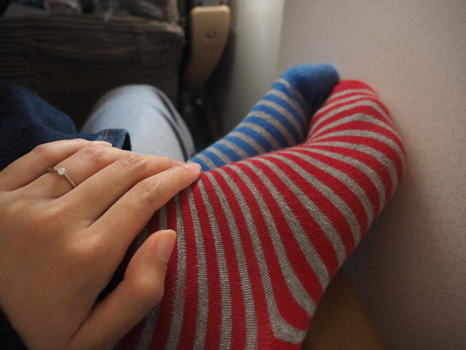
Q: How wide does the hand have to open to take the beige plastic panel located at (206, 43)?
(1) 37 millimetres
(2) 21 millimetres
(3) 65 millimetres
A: (3)
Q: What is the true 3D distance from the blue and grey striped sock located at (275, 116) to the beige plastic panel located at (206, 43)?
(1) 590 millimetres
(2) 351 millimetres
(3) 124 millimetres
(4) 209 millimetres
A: (2)
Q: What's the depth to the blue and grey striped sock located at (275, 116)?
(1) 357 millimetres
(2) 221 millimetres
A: (1)
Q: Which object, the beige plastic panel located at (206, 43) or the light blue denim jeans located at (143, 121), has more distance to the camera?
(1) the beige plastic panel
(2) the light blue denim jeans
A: (1)
